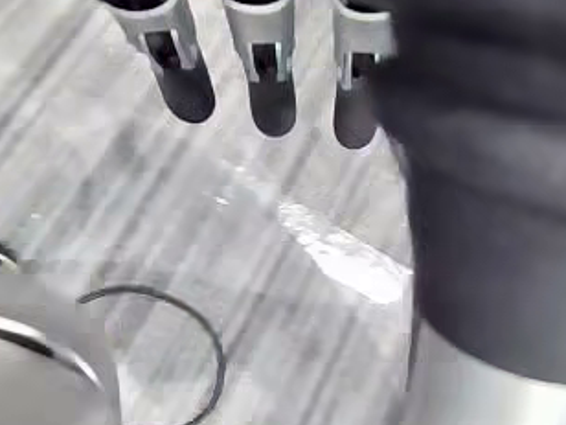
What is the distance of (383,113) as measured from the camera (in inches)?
2.57

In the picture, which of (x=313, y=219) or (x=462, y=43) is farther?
(x=313, y=219)

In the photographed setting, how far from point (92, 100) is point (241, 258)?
21.8cm

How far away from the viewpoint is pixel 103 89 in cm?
60.2

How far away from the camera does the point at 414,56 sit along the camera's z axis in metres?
0.06

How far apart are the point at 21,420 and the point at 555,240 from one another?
19.1 cm

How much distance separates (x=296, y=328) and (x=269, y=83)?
46.0 cm

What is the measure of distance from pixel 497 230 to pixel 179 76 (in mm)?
123

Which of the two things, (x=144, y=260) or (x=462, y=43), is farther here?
(x=144, y=260)

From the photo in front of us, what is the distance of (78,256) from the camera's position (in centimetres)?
56.1

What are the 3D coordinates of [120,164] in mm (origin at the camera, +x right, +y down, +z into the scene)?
(-161, -47, 590)

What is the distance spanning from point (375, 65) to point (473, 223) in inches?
0.88

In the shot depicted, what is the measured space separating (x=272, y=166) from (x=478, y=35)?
0.58 metres

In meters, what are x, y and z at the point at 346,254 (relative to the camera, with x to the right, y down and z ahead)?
(0.072, 0.049, 0.627)

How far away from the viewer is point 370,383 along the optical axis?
599 millimetres

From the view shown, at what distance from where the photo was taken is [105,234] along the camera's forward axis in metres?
0.57

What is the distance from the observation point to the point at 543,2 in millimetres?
50

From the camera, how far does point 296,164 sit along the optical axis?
2.088 feet

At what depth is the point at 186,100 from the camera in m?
0.18

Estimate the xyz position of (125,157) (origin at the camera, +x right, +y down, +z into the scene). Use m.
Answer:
(-0.157, -0.055, 0.592)

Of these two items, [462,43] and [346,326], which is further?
[346,326]
